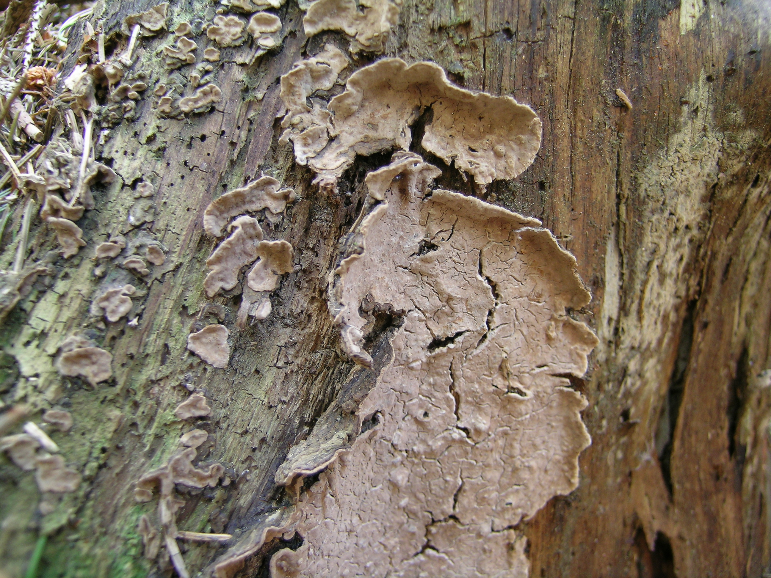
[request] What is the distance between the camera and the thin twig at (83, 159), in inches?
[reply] I'd estimate 4.7 in.
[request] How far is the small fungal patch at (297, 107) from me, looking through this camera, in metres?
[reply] Approximately 0.119 m.
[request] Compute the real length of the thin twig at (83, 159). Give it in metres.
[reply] 0.023 m end to end.
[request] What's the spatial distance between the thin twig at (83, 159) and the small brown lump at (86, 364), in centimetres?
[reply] About 5.2 cm apart.
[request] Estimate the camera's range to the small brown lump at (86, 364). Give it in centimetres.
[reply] Maybe 10.8 cm.
